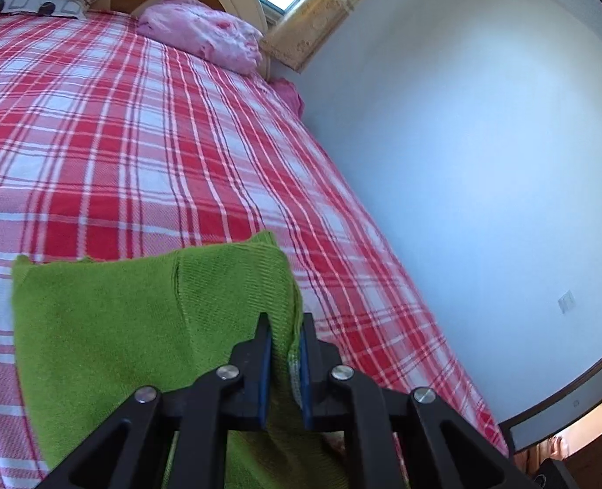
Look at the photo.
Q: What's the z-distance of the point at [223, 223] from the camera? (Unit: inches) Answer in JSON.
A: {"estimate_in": 12.5}
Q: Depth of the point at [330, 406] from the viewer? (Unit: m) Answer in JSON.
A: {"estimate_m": 0.065}
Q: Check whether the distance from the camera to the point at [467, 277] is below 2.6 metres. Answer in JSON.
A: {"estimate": true}
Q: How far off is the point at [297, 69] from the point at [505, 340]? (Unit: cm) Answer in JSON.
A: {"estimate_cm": 191.3}
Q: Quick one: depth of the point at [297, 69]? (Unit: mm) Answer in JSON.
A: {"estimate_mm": 1417}
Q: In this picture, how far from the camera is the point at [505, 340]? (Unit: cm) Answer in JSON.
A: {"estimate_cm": 96.6}
